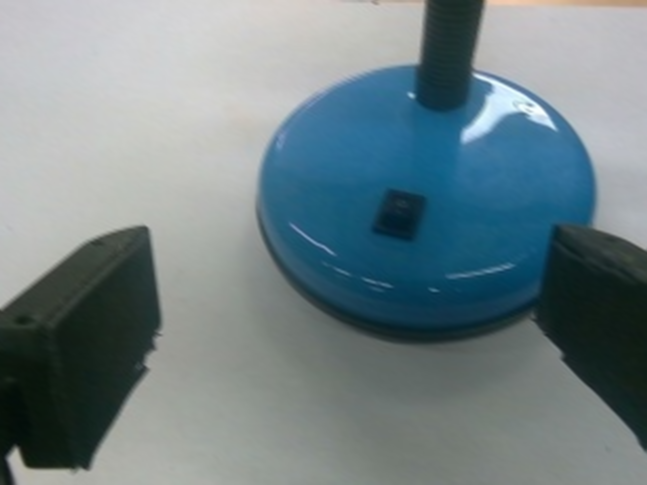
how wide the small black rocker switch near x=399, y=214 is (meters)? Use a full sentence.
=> Measured across, the small black rocker switch near x=399, y=214 comes to 0.015 m.
